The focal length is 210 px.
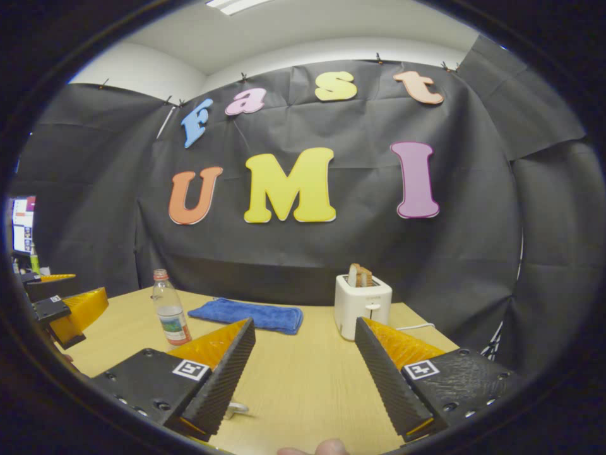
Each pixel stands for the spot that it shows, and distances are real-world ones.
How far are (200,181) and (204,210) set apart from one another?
0.163 metres

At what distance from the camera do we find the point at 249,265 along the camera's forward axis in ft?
2.308

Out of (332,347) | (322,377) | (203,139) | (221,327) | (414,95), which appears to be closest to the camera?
(322,377)

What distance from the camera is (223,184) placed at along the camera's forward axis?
2.534 ft

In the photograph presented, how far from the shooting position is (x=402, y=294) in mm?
622

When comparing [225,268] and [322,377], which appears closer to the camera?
[322,377]

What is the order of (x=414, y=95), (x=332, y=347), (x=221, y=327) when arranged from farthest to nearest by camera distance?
(x=414, y=95), (x=221, y=327), (x=332, y=347)

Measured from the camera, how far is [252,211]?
2.388 ft

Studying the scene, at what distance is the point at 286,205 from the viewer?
69.4cm

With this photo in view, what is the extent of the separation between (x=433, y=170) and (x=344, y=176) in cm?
31.6

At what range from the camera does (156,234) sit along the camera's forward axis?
0.799 meters

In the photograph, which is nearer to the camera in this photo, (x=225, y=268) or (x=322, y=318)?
(x=322, y=318)

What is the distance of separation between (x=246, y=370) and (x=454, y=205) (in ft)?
2.583

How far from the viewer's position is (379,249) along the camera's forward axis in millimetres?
610

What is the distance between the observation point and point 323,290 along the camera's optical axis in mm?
664

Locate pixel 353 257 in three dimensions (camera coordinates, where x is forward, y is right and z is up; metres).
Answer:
(0.630, 0.164, -0.109)

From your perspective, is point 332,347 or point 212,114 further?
point 212,114

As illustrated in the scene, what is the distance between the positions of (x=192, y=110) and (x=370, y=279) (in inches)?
55.03

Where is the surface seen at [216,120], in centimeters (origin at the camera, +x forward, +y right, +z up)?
(84.6, -45.1, 63.6)

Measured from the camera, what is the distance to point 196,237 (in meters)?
0.757

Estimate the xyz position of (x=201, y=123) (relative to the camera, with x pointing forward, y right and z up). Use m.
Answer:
(0.885, -0.572, 0.664)

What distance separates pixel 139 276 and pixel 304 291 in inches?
35.29

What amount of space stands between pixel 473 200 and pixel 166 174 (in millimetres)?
1396
